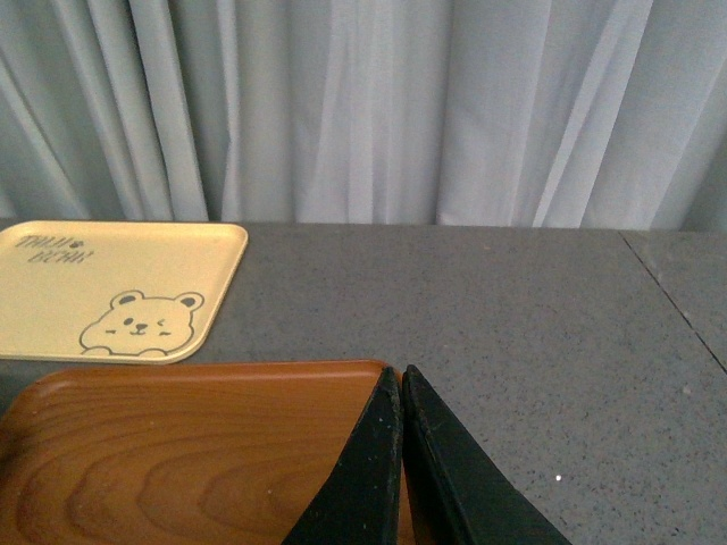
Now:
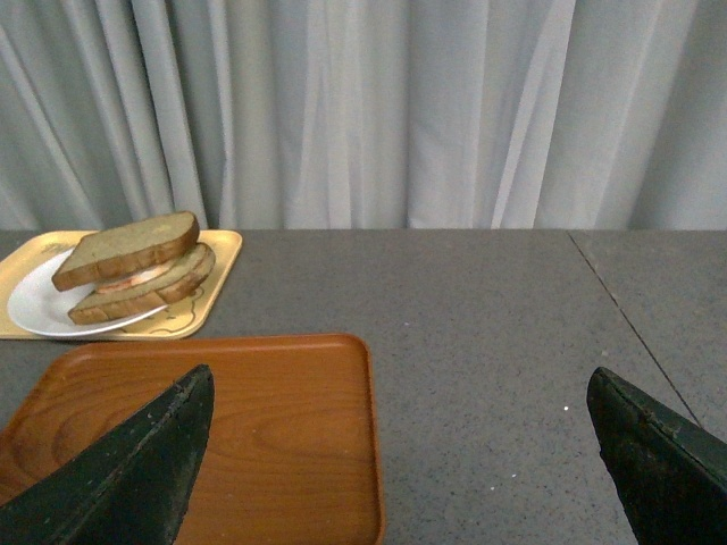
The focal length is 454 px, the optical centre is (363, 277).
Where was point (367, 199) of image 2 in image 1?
[392, 190]
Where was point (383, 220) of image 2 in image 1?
[409, 215]
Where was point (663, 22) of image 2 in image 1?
out of view
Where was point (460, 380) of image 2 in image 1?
[517, 424]
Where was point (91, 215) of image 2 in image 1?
[74, 202]
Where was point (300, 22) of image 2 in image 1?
out of view
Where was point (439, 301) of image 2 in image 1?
[481, 317]
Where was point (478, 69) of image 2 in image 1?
[538, 40]
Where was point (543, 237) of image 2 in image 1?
[593, 239]
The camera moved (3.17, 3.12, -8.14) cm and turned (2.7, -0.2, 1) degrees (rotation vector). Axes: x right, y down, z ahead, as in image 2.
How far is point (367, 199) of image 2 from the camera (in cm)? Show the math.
Same point in image 1: (392, 190)
Lens distortion: small
Without the rotation = (392, 190) rotated by (-2.7, 0.2, -1) degrees = (392, 211)
Shift in x = 392 − 367 = 25 px
Pixels from centre = 392 − 363 = 29 px
Depth = (focal length × move right − pixels from centre × move ahead) / shift = (454 × 3.17 − 29 × (-8.14)) / 25 = (1439.18 − (-236.06)) / 25 = 1675.24 / 25 = 67.0 cm
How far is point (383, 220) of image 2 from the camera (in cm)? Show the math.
Same point in image 1: (409, 215)
Lens distortion: small
Without the rotation = (409, 215) rotated by (-2.7, 0.2, -1) degrees = (409, 236)
Shift in x = 409 − 383 = 26 px
Pixels from centre = 409 − 363 = 46 px
Depth = (focal length × move right − pixels from centre × move ahead) / shift = (454 × 3.17 − 46 × (-8.14)) / 26 = (1439.18 − (-374.44)) / 26 = 1813.62 / 26 = 69.8 cm
